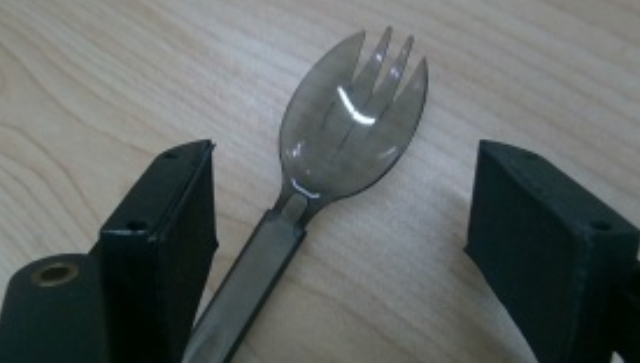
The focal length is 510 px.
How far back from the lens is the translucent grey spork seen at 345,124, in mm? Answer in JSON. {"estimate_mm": 123}
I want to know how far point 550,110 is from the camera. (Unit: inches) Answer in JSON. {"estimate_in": 5.0}
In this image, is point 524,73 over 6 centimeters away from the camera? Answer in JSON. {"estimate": true}
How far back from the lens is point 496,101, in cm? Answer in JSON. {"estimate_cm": 13.0}
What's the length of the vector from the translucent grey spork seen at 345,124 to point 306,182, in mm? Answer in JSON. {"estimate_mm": 17}
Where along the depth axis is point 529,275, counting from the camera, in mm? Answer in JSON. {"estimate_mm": 80}
